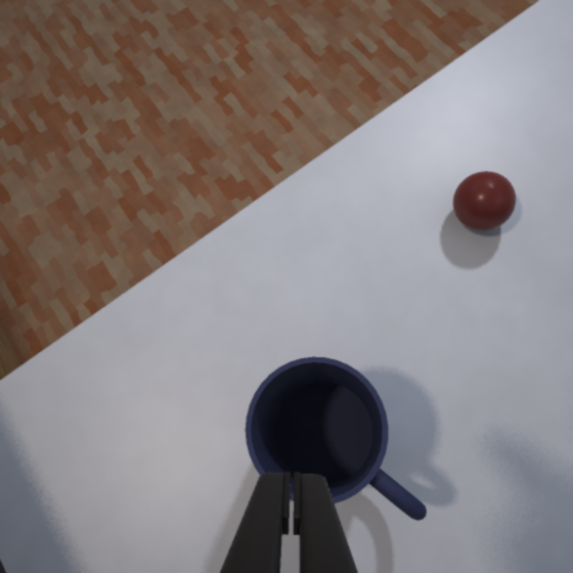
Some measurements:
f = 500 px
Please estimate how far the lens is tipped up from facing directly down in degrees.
around 18 deg
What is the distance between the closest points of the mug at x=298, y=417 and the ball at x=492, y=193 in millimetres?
around 142 mm
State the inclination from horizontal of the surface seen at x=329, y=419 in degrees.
around 0 deg
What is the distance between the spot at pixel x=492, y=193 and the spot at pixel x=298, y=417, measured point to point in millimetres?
around 204 mm
